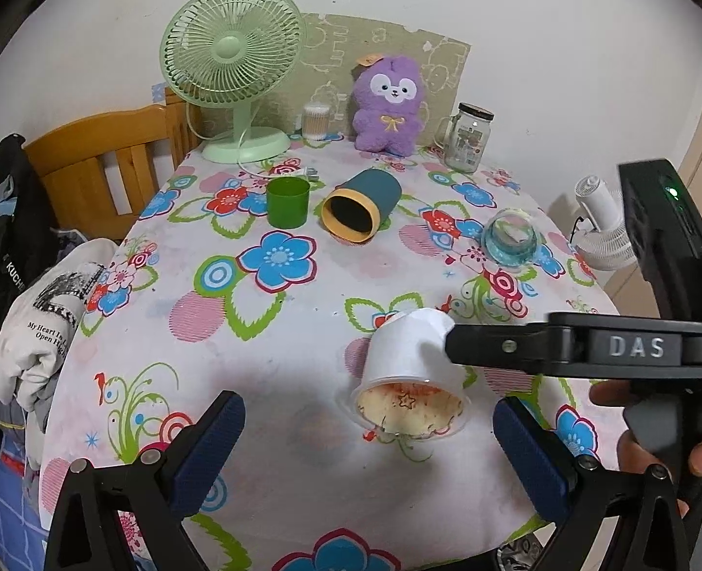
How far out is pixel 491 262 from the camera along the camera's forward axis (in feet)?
1.164

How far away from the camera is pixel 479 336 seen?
0.120m

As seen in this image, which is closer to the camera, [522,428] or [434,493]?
[522,428]

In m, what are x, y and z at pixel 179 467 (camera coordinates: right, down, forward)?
(-0.047, 0.048, 0.060)

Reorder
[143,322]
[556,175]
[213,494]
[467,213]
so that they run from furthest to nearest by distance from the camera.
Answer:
[556,175] → [467,213] → [143,322] → [213,494]

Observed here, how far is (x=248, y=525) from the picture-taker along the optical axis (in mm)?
138

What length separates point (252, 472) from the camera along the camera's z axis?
6.50 inches

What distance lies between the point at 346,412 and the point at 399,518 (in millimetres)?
88

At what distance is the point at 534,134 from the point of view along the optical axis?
0.627 metres

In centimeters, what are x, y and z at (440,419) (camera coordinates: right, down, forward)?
(6.6, 9.9, 20.1)

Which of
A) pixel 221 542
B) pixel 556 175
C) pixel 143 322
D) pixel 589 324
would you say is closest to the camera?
pixel 589 324

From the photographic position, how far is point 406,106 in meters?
0.504

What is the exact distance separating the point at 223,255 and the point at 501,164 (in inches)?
28.94

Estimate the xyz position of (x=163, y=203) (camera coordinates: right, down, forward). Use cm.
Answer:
(-27.9, -12.7, 37.2)

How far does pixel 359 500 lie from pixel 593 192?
857 mm

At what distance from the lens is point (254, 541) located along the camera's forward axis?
0.131 meters

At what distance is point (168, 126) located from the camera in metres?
0.497

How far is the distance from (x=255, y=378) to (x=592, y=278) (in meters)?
0.512

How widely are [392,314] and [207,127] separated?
23.92 inches

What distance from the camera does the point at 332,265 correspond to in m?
0.313

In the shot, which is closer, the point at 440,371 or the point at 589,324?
the point at 589,324

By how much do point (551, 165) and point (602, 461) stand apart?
82.4 cm

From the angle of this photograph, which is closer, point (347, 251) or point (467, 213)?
point (347, 251)
